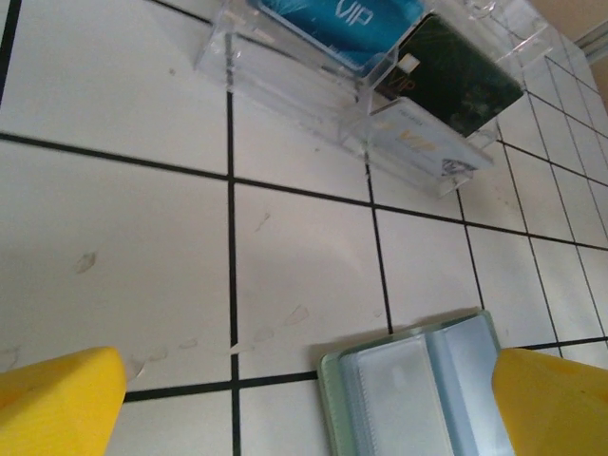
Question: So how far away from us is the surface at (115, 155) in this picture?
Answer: 0.167 meters

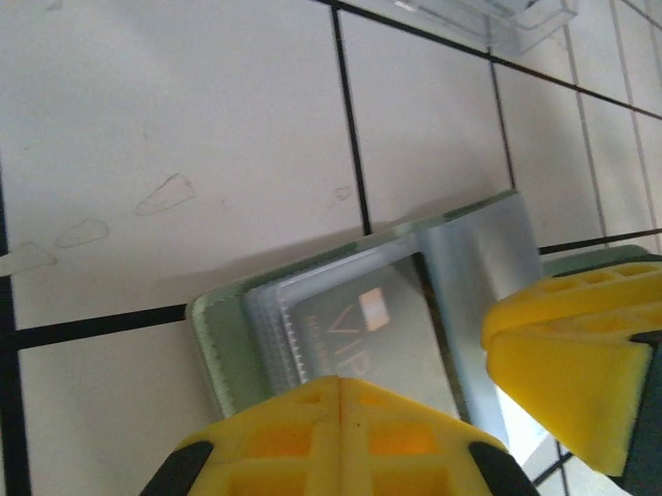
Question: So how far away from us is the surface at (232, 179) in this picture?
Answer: 0.113 meters

